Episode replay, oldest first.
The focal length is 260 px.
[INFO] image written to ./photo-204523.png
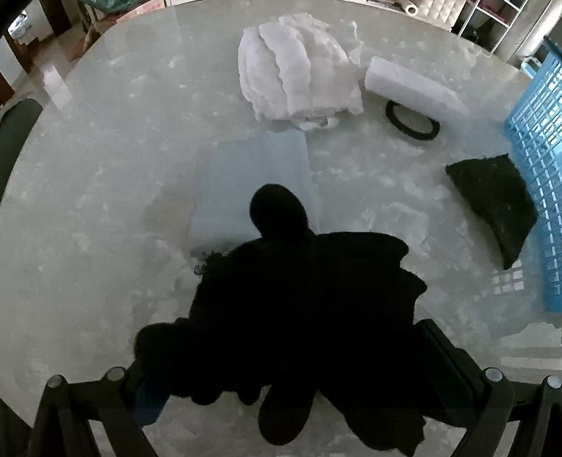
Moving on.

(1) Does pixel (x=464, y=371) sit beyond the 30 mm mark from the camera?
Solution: Yes.
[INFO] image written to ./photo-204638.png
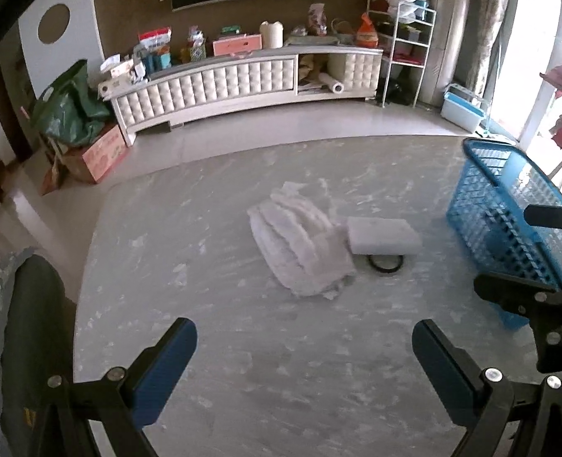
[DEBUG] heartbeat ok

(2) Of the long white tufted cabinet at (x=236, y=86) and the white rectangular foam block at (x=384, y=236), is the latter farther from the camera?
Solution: No.
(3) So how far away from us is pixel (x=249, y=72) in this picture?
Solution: 1258 mm.
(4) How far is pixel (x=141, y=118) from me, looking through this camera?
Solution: 1271 mm.
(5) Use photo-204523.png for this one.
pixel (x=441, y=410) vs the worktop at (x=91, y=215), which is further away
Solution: The worktop at (x=91, y=215).
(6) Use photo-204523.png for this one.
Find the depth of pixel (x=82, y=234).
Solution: 144 mm.
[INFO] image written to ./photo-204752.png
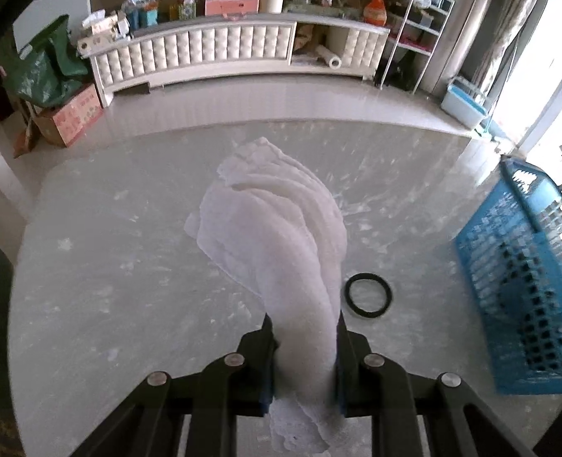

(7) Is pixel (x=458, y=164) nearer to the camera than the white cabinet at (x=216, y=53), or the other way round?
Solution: Pixel (x=458, y=164).
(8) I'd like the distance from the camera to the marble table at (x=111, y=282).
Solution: 208 mm.
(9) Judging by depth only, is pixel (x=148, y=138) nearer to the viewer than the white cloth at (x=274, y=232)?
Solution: No.
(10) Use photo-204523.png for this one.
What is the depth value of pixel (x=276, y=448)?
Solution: 103 mm.
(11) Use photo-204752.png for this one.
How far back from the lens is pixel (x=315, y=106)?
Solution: 1162 mm.
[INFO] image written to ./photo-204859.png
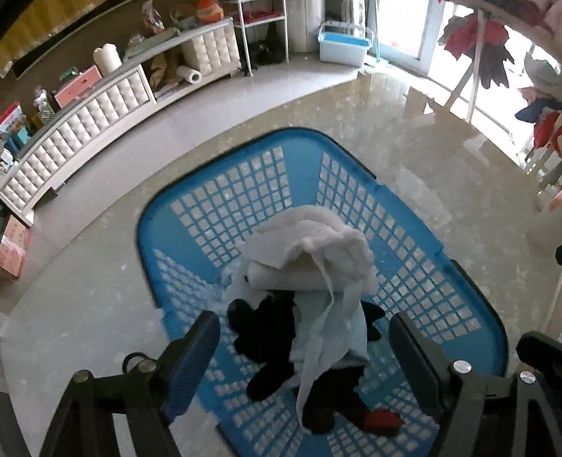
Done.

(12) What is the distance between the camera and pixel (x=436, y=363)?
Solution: 64 mm.
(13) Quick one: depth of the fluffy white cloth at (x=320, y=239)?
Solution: 131 mm.
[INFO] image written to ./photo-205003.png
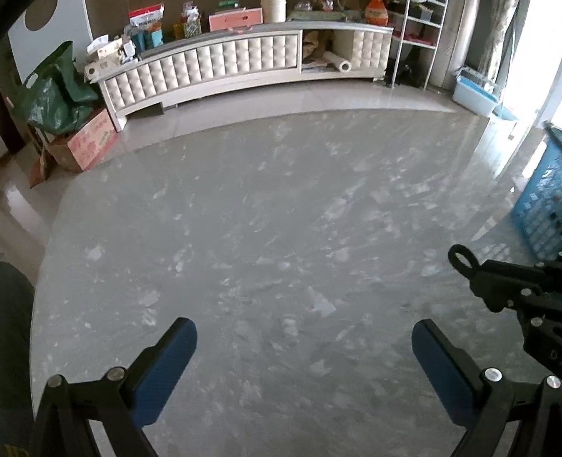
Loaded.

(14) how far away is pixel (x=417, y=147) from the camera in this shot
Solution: 293 mm.
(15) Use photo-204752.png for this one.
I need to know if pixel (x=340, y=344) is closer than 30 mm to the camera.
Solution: No.
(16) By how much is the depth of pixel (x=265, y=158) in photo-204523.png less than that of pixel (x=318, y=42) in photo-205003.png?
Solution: 1155 mm.
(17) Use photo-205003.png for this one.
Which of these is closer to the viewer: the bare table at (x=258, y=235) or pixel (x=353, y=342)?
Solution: Pixel (x=353, y=342).
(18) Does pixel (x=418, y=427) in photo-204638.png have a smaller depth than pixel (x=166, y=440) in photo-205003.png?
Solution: No.
